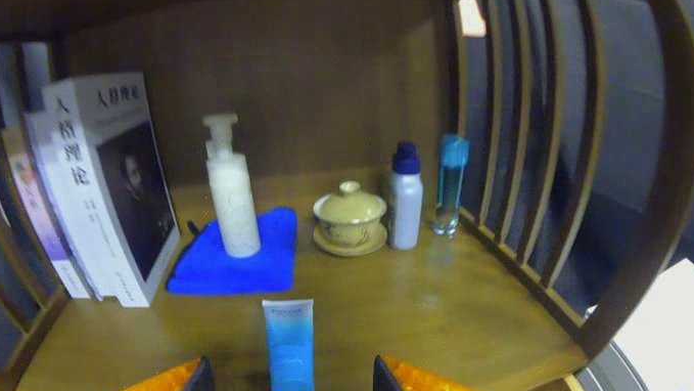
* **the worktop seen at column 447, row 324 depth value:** 28 cm
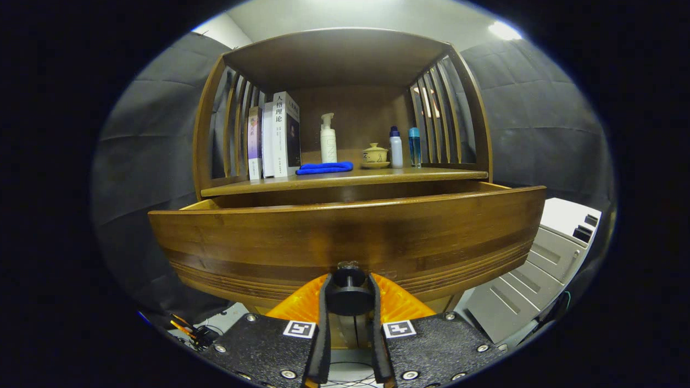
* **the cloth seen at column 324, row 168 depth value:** 46 cm
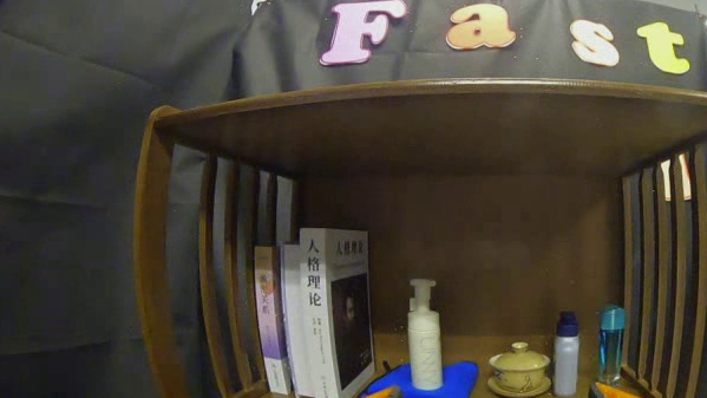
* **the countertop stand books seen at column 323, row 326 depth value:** 45 cm
